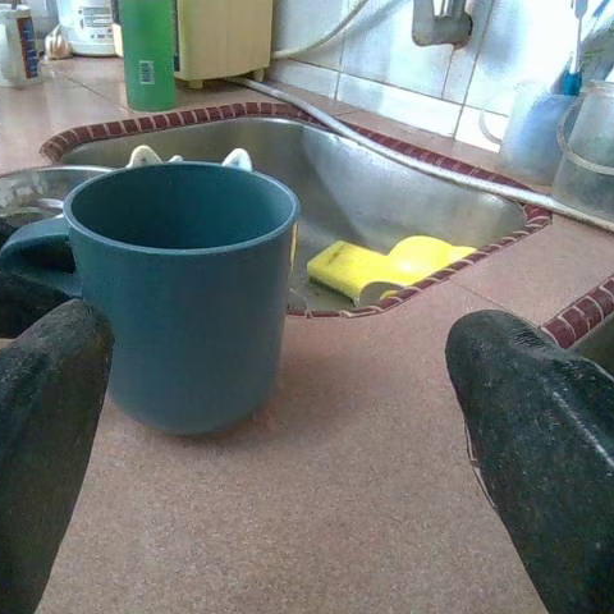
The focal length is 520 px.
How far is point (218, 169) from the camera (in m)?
0.219
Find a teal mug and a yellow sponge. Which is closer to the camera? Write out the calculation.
Teal mug: at (183, 227), depth ≈ 23.3 cm
Yellow sponge: at (347, 267), depth ≈ 59.1 cm
Depths: 23.3 < 59.1
Closer to the camera: teal mug
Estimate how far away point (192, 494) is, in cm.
19.4
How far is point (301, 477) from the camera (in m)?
0.202
